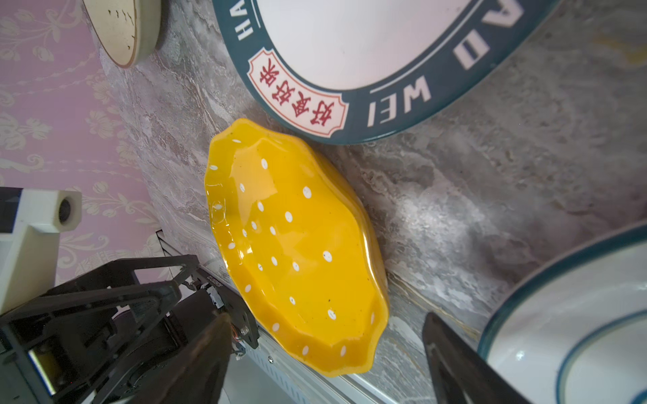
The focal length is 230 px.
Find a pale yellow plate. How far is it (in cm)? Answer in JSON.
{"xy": [290, 225], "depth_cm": 17.5}
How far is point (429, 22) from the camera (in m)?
0.084
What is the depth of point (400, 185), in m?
0.120
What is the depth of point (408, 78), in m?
0.091
